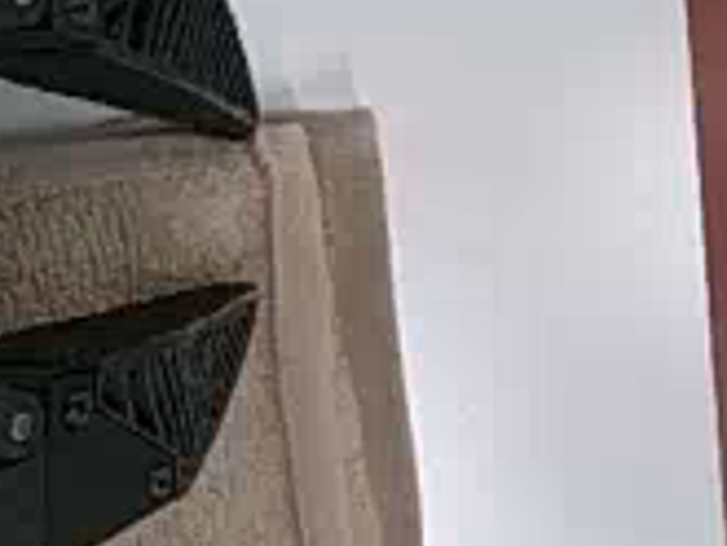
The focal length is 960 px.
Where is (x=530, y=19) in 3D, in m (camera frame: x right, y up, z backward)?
(0.054, 0.082, -0.302)

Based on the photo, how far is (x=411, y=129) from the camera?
0.271 meters

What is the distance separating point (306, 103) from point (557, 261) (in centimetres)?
11.7

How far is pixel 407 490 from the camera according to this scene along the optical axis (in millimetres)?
272

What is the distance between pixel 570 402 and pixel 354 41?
0.154 meters

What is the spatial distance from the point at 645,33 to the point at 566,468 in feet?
0.544

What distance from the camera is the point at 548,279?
0.322 metres

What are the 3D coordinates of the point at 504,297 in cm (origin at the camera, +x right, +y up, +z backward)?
(4.5, -0.8, -30.5)

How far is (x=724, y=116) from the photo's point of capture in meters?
2.192

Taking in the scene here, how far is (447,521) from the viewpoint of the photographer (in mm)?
295

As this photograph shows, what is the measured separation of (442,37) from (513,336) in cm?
9.9

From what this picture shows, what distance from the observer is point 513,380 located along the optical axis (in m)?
0.312

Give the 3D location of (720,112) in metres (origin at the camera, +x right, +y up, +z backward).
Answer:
(0.854, 0.387, -2.177)

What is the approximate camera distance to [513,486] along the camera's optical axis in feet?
1.039

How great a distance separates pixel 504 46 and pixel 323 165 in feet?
0.259

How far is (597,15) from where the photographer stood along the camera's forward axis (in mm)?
326

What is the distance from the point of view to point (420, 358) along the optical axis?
281 mm

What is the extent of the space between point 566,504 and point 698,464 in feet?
0.331
